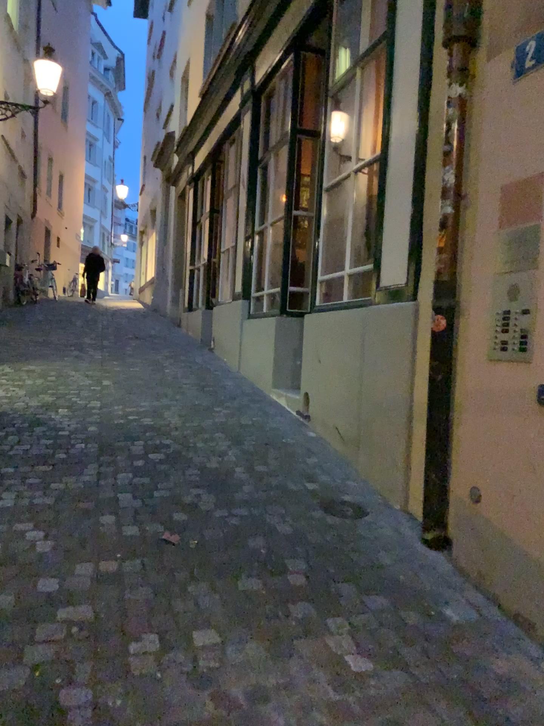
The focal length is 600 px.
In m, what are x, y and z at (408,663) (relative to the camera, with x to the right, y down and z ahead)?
(0.46, 1.04, 2.02)

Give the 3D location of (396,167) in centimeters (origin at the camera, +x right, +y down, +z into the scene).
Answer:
(76, -113, 361)

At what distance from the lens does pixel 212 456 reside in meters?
3.87

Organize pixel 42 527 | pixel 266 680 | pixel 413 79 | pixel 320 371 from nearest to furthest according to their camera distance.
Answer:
pixel 266 680 < pixel 42 527 < pixel 413 79 < pixel 320 371

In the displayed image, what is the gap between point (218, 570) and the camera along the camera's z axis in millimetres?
2504

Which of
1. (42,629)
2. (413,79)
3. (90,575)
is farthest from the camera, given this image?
(413,79)

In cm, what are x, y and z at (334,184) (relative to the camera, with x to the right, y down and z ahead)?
(51, -137, 483)

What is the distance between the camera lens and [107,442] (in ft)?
13.3

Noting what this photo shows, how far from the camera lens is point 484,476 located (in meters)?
2.57

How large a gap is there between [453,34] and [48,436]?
3.42 meters

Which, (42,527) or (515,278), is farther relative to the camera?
(42,527)

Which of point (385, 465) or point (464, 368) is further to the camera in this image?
point (385, 465)

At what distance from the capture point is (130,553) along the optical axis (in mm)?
2582

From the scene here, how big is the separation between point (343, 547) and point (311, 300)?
256 cm

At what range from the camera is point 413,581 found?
2.56 m

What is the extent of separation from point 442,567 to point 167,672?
1.37 meters

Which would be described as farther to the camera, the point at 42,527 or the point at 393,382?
the point at 393,382

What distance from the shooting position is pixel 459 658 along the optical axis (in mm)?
2086

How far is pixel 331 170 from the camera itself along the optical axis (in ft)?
15.9

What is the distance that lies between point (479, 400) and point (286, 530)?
110 centimetres

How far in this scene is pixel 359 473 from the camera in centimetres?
374

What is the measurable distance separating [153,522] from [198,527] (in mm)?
224

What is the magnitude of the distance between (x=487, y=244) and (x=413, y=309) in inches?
26.1
